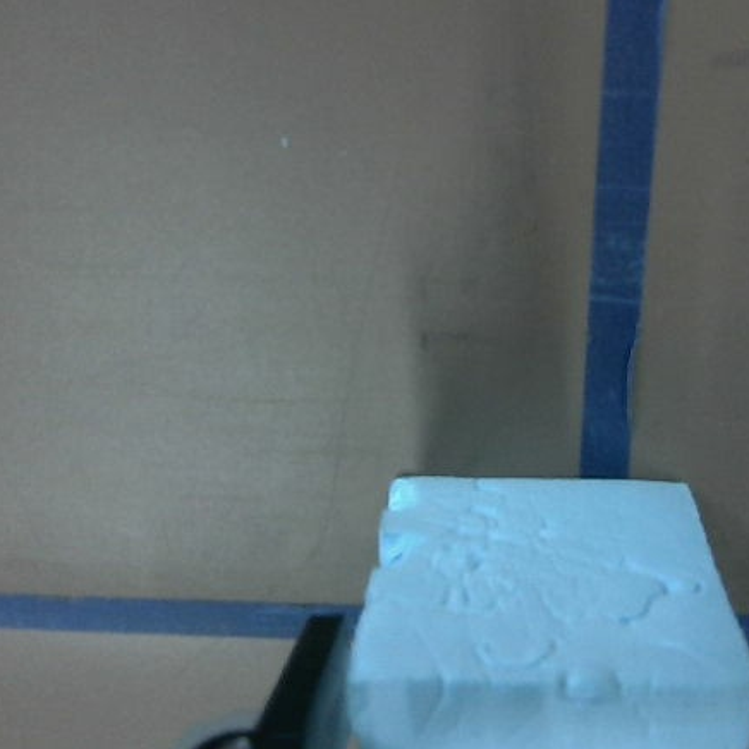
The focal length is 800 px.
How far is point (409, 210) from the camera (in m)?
0.15
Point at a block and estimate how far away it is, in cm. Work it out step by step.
Pixel: (547, 624)
Edges: (359, 621), (737, 621)
Apparent span = 737 - 359 = 378 px
Actual span: about 5.8 cm
Distance = focal length * actual span / apparent span = 800 * 5.8 / 378 = 12.3 cm
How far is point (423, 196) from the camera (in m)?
0.15
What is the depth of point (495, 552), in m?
0.14
